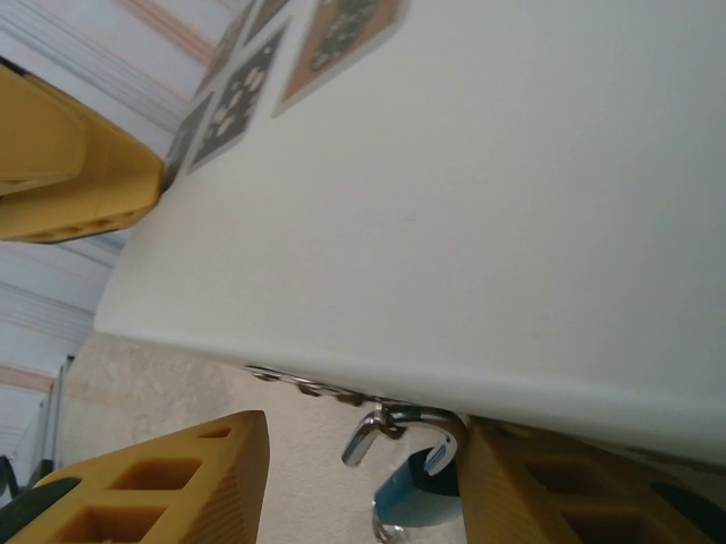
Q: distance camera the padlock near (411, 489)
A: 10 cm
B: 48 cm
C: 22 cm
D: 5 cm
A: A: 10 cm
Q: Range to the surface at (512, 439)?
A: 8 cm
B: 14 cm
A: A: 8 cm
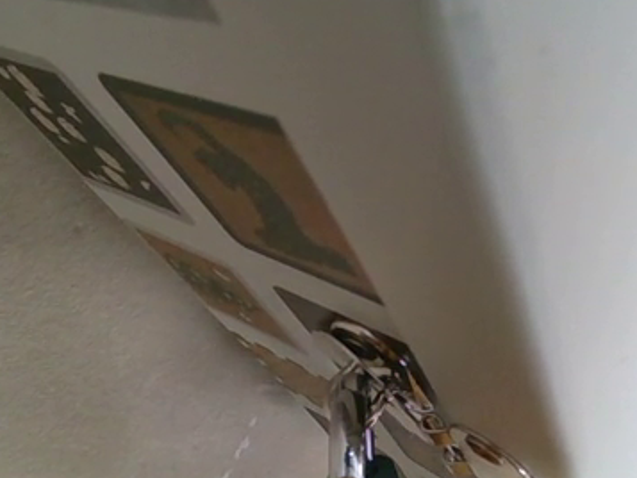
Q: distance camera the surface at (288, 271)
A: 9 cm
B: 15 cm
A: A: 9 cm
Q: Range to the surface at (480, 313)?
A: 4 cm
B: 6 cm
C: 11 cm
A: B: 6 cm
